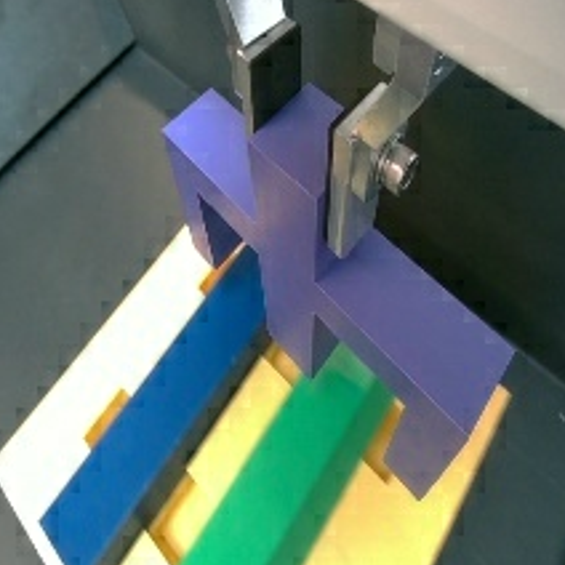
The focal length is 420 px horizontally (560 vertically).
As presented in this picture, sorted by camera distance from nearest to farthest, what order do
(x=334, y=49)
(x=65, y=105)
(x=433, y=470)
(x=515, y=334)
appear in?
(x=433, y=470) → (x=334, y=49) → (x=515, y=334) → (x=65, y=105)

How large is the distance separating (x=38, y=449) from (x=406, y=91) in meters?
0.267

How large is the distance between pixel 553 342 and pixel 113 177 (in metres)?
0.395

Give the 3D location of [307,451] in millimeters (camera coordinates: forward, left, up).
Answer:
(221, -14, -68)

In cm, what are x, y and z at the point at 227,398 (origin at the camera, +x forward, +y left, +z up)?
(25.9, 3.4, -5.4)

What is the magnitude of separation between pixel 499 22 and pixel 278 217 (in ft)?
0.321

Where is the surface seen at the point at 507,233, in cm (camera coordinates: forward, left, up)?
(26.7, -14.6, 2.4)

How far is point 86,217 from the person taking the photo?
396 mm

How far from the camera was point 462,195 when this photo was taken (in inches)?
10.87

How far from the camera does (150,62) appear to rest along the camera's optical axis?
471mm

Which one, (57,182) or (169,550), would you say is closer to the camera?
(169,550)

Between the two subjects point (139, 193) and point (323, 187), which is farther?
point (139, 193)

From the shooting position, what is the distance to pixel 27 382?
1.110 ft

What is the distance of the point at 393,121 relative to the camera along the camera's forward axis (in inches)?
4.41

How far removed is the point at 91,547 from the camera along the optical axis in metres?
0.212

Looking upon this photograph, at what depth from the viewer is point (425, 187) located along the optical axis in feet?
0.964

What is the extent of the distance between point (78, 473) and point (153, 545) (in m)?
0.052

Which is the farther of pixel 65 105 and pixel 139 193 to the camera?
pixel 65 105

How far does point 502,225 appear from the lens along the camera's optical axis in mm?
266

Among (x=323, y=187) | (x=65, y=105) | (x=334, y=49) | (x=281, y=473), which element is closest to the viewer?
(x=323, y=187)

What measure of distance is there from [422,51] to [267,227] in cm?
7.9

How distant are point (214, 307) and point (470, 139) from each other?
0.175m

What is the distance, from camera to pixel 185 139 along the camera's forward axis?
0.635 ft
